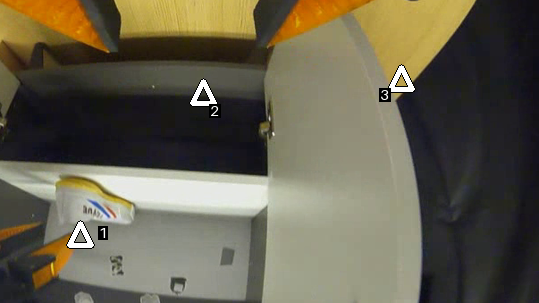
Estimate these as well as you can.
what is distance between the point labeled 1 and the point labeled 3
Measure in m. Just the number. 0.837
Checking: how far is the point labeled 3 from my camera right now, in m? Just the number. 0.609
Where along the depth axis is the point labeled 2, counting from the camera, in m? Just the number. 0.473
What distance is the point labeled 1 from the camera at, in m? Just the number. 0.496
